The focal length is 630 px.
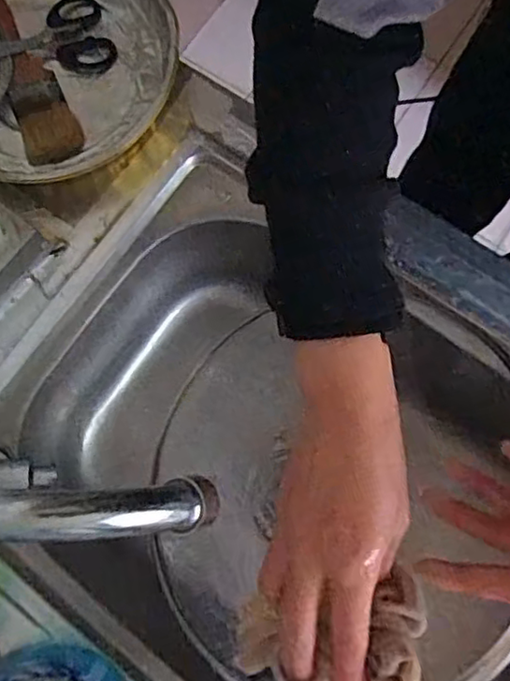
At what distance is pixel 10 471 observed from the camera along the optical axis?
17.75 inches

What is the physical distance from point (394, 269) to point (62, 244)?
10.97 inches

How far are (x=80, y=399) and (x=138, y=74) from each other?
1.048ft

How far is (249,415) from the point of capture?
0.68m

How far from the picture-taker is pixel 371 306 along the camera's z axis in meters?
0.53

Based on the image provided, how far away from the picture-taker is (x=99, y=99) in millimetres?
543

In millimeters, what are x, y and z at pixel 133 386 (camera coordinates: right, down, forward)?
(-130, 43, 666)

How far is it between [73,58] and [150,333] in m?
0.29

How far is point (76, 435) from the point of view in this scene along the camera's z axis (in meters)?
0.64

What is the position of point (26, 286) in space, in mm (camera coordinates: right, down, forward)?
(-193, -48, 509)

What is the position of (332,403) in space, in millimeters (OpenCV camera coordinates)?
(38, 29, 346)

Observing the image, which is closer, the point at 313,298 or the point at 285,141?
the point at 285,141

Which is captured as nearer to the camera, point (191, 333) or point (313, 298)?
point (313, 298)

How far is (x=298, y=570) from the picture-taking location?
1.180ft

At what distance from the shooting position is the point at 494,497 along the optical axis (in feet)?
1.36

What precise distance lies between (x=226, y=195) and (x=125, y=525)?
0.35 meters

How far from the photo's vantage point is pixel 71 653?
454 millimetres

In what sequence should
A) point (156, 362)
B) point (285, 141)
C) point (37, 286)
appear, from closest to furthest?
point (285, 141) < point (37, 286) < point (156, 362)

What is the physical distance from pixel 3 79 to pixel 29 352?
0.25 metres

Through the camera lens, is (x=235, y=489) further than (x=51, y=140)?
Yes

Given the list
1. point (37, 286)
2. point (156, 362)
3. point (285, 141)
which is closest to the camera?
point (285, 141)

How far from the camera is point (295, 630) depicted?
371mm

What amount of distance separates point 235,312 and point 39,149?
0.27 meters
